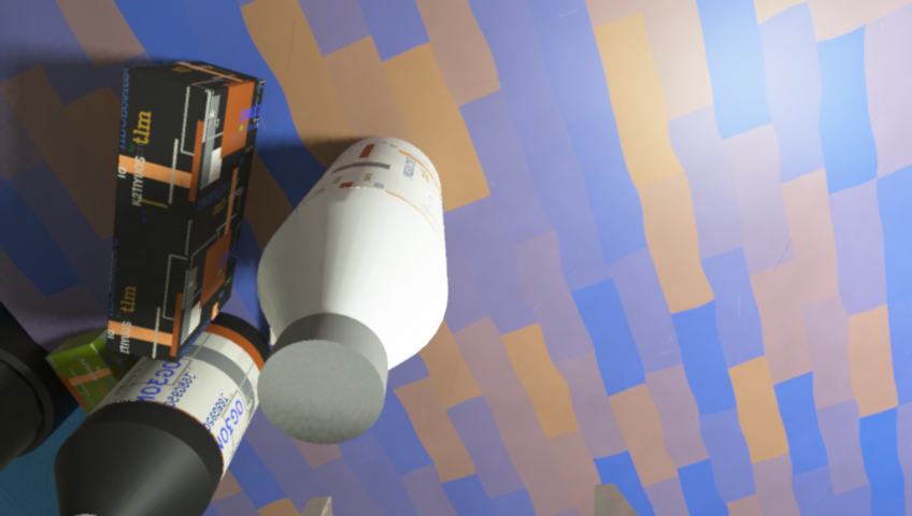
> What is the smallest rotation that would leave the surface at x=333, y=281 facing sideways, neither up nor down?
approx. 27°
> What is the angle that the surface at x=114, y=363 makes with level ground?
approx. 89°
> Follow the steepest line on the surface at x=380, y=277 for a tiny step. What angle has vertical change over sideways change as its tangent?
approx. 63°
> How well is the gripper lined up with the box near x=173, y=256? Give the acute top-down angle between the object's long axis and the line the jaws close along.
approx. 71°
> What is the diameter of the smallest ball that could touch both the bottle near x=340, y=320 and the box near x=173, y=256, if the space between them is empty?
approx. 4.1 cm
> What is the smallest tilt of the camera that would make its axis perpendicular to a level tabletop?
approx. 22°
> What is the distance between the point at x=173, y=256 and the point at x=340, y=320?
approx. 13.6 cm
